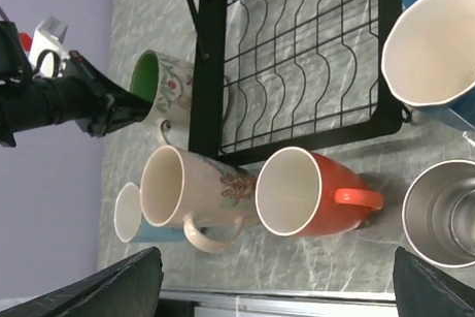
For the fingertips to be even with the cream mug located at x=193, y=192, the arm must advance 8.2 inches.
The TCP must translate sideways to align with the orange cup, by 1.0 inches to the right.
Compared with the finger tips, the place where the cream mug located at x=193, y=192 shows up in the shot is higher.
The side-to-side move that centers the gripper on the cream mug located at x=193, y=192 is 3.9 inches to the left.
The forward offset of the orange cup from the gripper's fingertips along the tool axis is 8.2 inches.
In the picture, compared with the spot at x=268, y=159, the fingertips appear lower.
